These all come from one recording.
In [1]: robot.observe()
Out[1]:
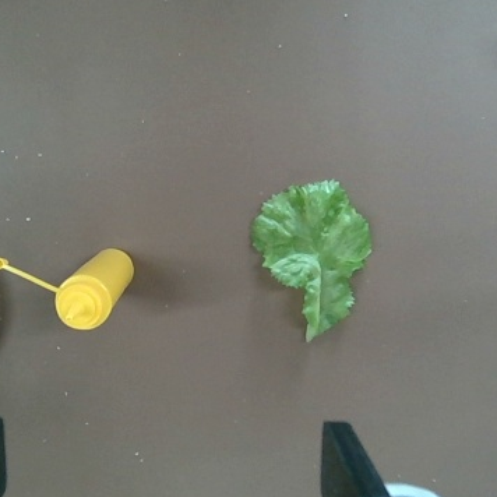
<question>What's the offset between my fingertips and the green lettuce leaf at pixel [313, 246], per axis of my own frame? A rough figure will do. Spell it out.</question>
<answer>Right by thirteen centimetres, then up by zero centimetres, then forward by forty-one centimetres</answer>
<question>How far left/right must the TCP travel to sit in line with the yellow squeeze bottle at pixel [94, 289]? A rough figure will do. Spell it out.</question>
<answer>Left by eight centimetres</answer>
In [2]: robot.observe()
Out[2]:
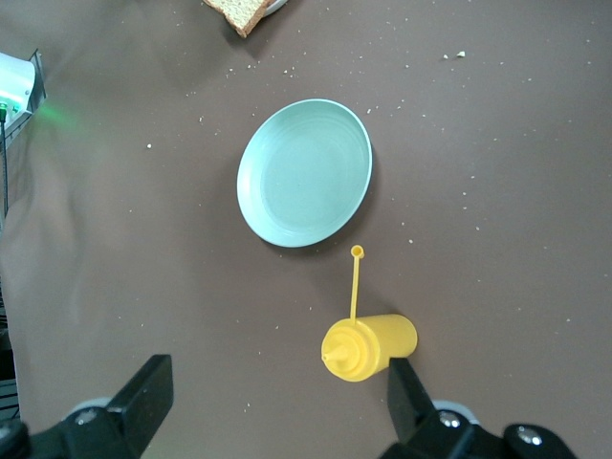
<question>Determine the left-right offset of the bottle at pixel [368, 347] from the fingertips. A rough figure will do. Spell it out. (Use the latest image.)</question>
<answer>Right by six centimetres</answer>
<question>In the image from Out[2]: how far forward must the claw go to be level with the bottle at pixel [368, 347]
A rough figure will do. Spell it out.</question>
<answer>Eleven centimetres</answer>
